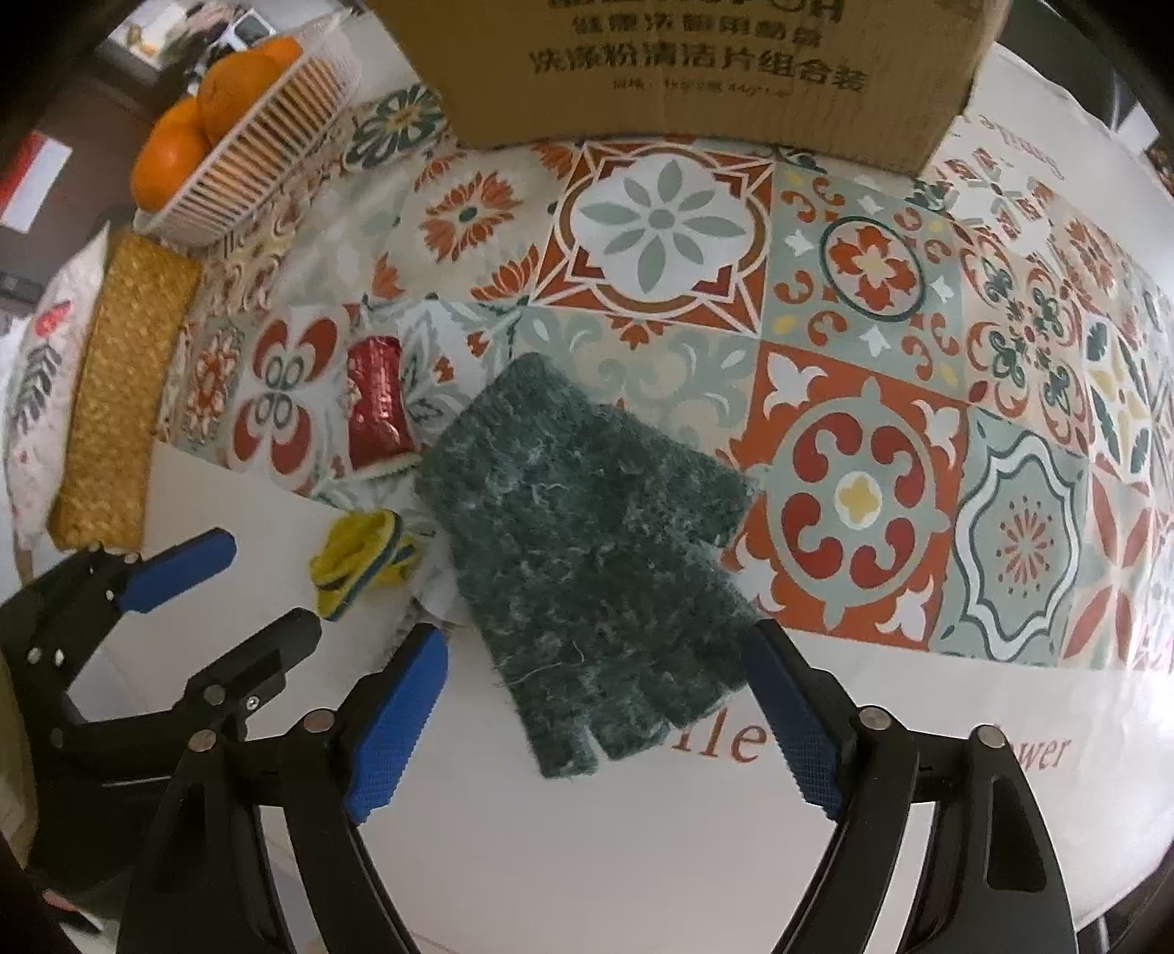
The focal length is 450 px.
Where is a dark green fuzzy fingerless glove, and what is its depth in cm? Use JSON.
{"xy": [595, 558], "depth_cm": 13.6}
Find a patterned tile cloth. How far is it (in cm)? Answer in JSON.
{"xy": [866, 412], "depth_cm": 14.3}
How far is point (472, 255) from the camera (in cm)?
17.5
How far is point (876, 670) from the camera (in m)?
0.138
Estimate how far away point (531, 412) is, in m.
0.140
